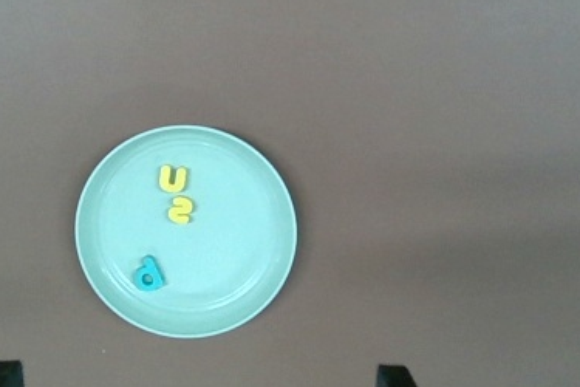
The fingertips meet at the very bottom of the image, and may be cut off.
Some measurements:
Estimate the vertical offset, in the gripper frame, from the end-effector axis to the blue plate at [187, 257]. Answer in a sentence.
Move the gripper 0.077 m down.
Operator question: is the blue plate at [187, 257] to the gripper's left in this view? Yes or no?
yes
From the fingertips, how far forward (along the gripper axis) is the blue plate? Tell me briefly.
0.392 m in the pointing direction.
